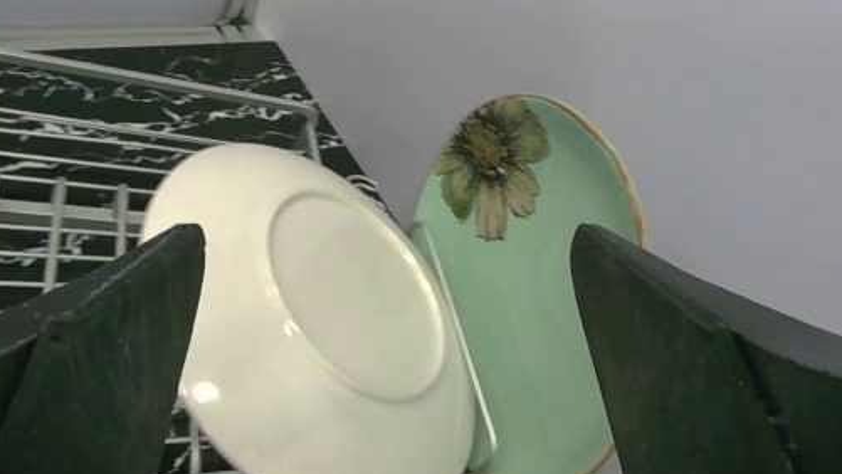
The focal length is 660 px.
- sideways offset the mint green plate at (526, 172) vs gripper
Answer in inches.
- Roughly 2.9 in to the right.
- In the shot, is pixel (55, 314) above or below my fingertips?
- Pixel (55, 314) appears below the fingertips in the shot.
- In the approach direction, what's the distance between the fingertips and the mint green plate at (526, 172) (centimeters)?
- It's 13.9 cm.
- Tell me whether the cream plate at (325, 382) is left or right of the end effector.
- Left, I think.
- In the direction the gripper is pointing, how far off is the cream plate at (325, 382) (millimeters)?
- That'd be 21 mm.
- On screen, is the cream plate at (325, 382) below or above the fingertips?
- In the photo, the cream plate at (325, 382) is below the fingertips.
